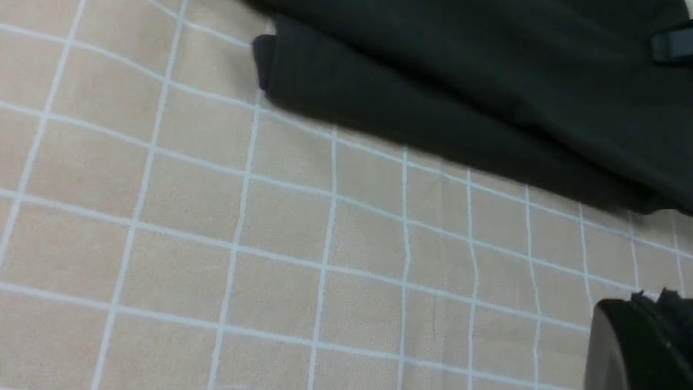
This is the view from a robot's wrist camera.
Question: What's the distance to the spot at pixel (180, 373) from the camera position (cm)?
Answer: ~30.6 cm.

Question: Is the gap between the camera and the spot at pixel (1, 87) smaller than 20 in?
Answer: Yes.

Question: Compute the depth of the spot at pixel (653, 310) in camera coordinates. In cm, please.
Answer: ~10.7 cm.

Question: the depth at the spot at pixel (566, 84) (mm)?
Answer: ~472 mm.

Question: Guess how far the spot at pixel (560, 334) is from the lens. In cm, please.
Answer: ~41.9 cm.

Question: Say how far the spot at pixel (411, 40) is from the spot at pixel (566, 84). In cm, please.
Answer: ~13.0 cm.

